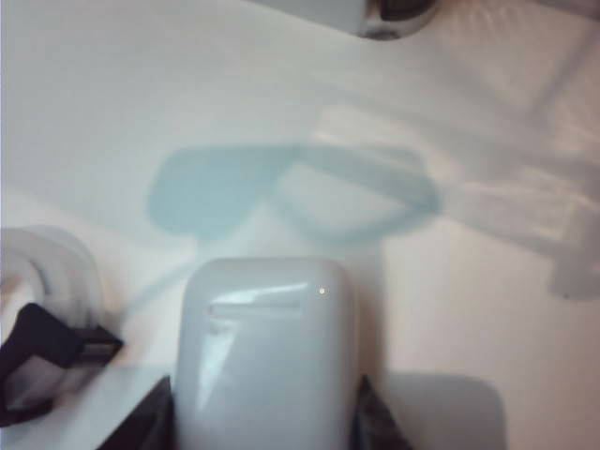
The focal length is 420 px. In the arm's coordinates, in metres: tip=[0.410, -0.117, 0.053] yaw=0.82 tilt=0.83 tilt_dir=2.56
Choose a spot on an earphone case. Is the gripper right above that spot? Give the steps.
Earphone case: at (264, 352)
Spot straight below the gripper: (266, 396)
Error right in the image ≈ 0.001 m
Error up in the image ≈ 0.009 m
Image right, in the arm's axes = (cos(yaw), sin(yaw)) = (cos(0.82), sin(0.82)) = (0.682, 0.731)
Image up, in the arm's axes = (-sin(yaw), cos(yaw)) = (-0.731, 0.682)
Move = error right × image right + error up × image up = 0.001 × (0.682, 0.731) + 0.009 × (-0.731, 0.682) = (-0.006, 0.007) m
Goal = tip + move = (0.410, -0.117) + (-0.006, 0.007) = (0.404, -0.110) m
Length of the move = √((-0.006)² + 0.007²) = 0.009 m
Lined up (within 0.02 m)? 0.009 < 0.02, so yes
